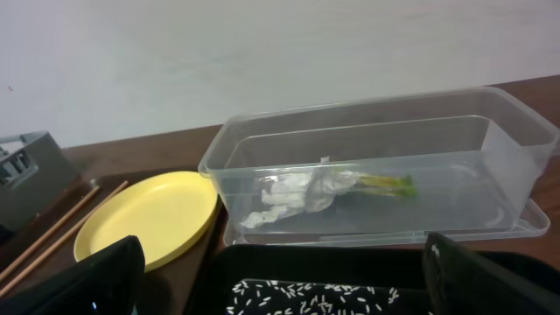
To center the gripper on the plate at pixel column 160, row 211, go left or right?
left
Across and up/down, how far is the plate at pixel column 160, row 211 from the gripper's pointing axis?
16.8cm to the left; 16.7cm down
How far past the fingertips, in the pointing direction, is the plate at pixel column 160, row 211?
26.0cm
